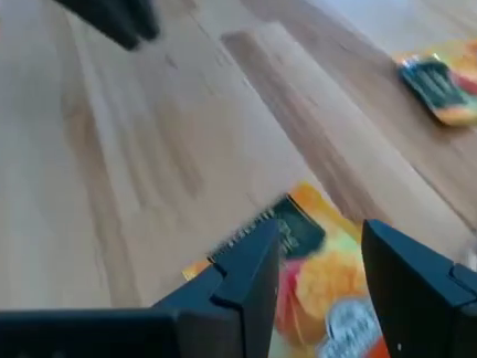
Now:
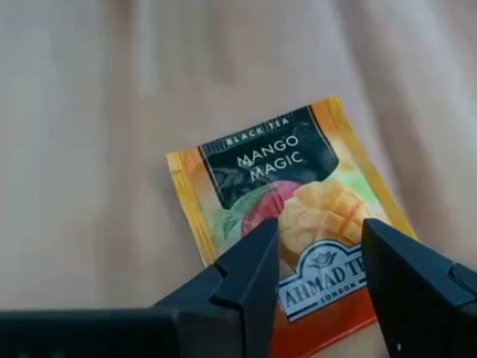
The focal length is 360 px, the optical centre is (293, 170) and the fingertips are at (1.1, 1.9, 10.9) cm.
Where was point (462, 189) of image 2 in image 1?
[409, 218]
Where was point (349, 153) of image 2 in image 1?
[333, 222]
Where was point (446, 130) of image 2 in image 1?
[382, 177]
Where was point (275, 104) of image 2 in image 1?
[247, 197]
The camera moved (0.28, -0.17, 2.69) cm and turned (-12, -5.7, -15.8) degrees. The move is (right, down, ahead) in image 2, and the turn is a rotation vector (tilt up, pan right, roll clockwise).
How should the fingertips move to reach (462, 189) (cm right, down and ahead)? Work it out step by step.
Same point in image 1: (409, 218)
Lens distortion: small
Without the rotation = (409, 218) rotated by (12, 5.7, 15.8) degrees = (440, 179)
Disparity in x = 440 - 462 = -22 px
Pixels from centre = 440 - 293 = 147 px
Depth = (focal length · move right - pixels from centre · move ahead) / disparity = (360 · 0.28 - 147 · 2.69) / (-22) = (100.8 - 395.43) / (-22) = -294.63 / (-22) = 13.4 cm
Right of the camera = (x - centre x) · depth / focal length = (462 - 293) · 13.4 / 360 = 6.3 cm
Down from the camera = (y - centre y) · depth / focal length = (189 - 170) · 13.4 / 360 = 0.7 cm
Offset = (right, down, depth) - fingertips = (6.3, 0.7, 13.4) - (1.1, 1.9, 10.9) = (5.2, -1.2, 2.5) cm
If I closed now, would that point be between the fingertips? no
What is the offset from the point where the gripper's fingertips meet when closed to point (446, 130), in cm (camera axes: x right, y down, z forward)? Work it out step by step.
Same point in image 1: (382, 177)
Lens distortion: small
Without the rotation = (382, 177) rotated by (12, 5.7, 15.8) degrees = (427, 131)
Disparity in x = 427 - 446 = -19 px
Pixels from centre = 427 - 293 = 134 px
Depth = (focal length · move right - pixels from centre · move ahead) / disparity = (360 · 0.28 - 134 · 2.69) / (-19) = (100.8 - 360.46) / (-19) = -259.66 / (-19) = 13.7 cm
Right of the camera = (x - centre x) · depth / focal length = (446 - 293) · 13.7 / 360 = 5.8 cm
Down from the camera = (y - centre y) · depth / focal length = (130 - 170) · 13.7 / 360 = -1.5 cm
Offset = (right, down, depth) - fingertips = (5.8, -1.5, 13.7) - (1.1, 1.9, 10.9) = (4.7, -3.4, 2.8) cm
If I closed now, would that point be between the fingertips? no
